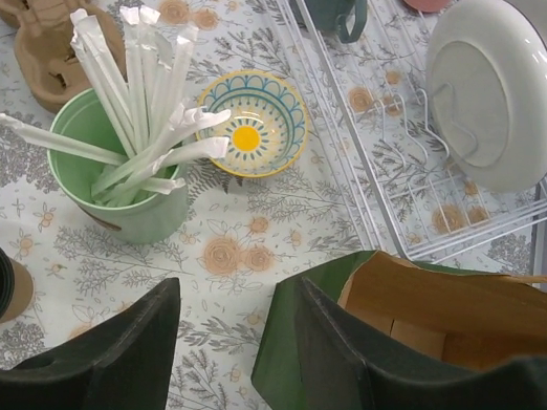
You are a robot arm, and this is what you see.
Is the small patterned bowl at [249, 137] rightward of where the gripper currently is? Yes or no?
yes
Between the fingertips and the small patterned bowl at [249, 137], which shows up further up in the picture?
the small patterned bowl at [249, 137]
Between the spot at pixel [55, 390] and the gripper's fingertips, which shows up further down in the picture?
the spot at pixel [55, 390]
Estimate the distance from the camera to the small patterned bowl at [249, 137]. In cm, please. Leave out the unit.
48
